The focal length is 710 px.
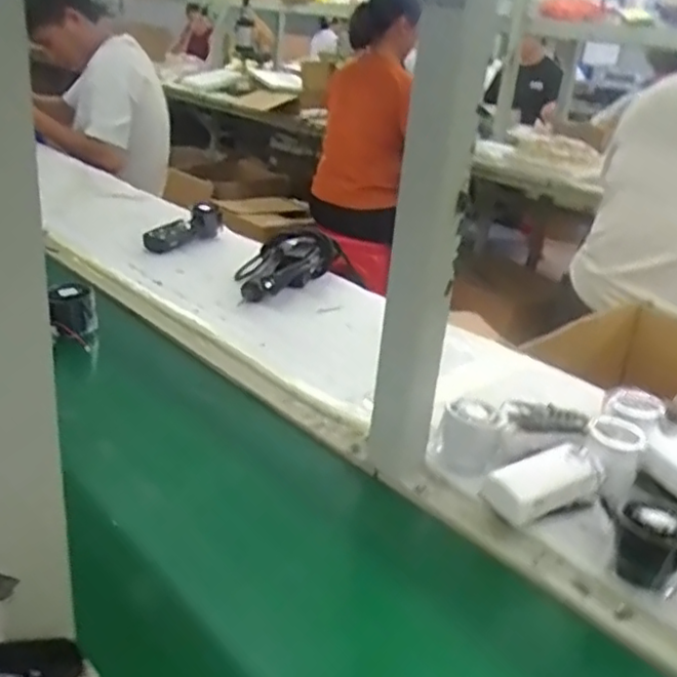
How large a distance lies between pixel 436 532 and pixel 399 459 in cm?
7.9

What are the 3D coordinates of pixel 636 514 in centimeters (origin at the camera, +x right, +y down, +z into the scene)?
(22.3, 13.2, 53.2)

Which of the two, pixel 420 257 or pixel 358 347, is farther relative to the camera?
pixel 358 347

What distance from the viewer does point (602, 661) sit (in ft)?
1.880

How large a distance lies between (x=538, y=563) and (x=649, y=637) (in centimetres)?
9.3

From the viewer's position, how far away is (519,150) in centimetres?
216.2

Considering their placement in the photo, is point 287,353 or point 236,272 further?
point 236,272

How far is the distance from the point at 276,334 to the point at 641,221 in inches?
43.70

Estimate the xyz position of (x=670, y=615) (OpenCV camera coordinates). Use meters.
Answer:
(0.240, 0.201, 0.514)

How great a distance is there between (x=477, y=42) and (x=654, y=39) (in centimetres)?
225.8

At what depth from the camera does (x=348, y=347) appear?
89.2 cm

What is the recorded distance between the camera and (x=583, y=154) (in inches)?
83.64

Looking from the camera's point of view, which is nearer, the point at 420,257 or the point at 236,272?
the point at 420,257

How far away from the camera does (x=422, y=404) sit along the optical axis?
2.038ft

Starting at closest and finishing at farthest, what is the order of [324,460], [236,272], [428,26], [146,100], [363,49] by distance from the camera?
[428,26] → [324,460] → [236,272] → [146,100] → [363,49]

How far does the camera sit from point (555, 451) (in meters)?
0.624

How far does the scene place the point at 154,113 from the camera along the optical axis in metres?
1.893

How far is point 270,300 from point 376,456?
15.48 inches

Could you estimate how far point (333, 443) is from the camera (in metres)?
0.705

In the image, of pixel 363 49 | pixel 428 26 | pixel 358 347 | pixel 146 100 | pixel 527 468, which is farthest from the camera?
pixel 363 49

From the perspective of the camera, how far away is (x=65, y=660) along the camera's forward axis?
15.80 inches

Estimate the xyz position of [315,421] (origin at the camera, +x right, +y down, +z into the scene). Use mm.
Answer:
(-24, 84, 724)

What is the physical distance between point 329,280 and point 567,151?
52.85 inches
